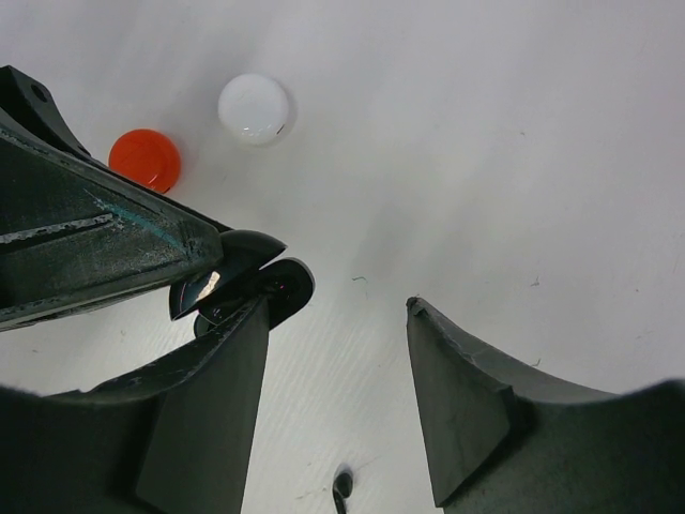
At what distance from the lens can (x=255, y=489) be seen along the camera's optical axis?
298 mm

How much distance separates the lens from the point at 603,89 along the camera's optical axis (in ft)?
0.969

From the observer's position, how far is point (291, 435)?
29.7 cm

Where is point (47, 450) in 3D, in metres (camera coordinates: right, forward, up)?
(-0.030, 0.042, -0.019)

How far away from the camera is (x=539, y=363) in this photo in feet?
0.960

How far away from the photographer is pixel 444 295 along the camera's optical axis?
0.971 feet

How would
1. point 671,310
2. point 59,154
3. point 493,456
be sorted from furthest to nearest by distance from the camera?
point 671,310 → point 59,154 → point 493,456

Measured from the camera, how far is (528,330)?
0.962ft

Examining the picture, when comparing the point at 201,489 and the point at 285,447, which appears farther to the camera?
the point at 285,447

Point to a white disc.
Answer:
[255, 108]

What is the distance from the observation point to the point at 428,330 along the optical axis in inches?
4.43

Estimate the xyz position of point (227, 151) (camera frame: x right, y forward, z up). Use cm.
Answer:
(-8.4, 30.4, 7.8)

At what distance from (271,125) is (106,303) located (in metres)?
0.185

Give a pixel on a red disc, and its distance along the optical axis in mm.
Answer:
[143,159], 289 mm

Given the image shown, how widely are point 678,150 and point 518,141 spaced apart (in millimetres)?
112

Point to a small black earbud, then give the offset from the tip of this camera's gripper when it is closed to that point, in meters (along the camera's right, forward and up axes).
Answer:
[343,487], offset (0.002, 0.140, -0.143)

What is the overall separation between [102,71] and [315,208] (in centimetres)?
19.1

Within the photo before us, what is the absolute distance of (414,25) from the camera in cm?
30.1

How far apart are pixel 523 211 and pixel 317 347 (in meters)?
0.176

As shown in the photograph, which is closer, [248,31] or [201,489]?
[201,489]
